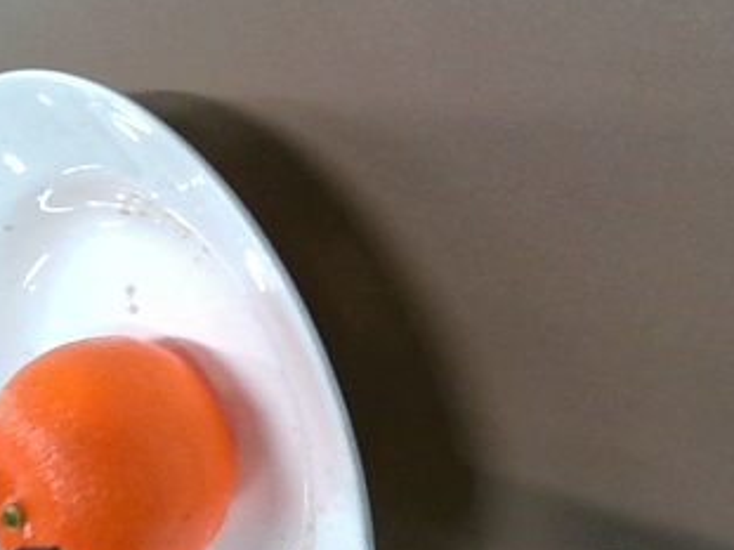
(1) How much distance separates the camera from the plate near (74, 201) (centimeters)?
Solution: about 28.5 centimeters
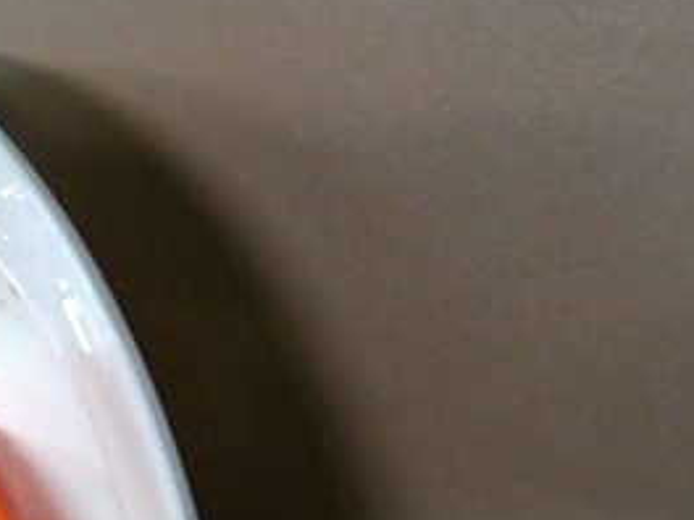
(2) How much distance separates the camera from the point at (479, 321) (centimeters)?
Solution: about 14.5 centimeters
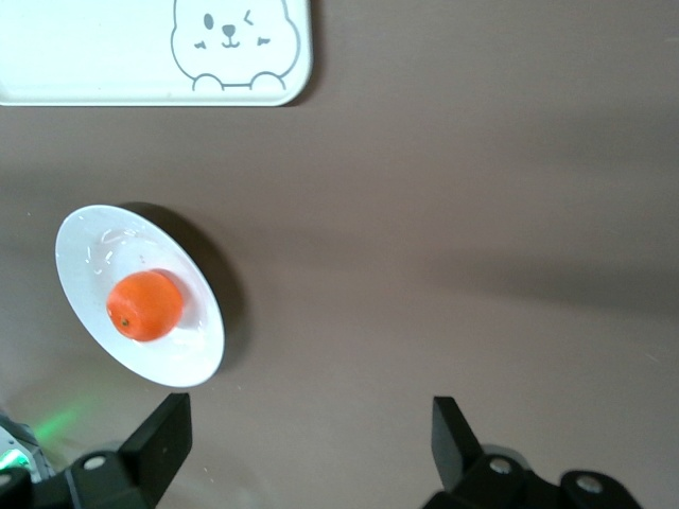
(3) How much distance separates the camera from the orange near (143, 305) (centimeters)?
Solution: about 40.7 centimeters
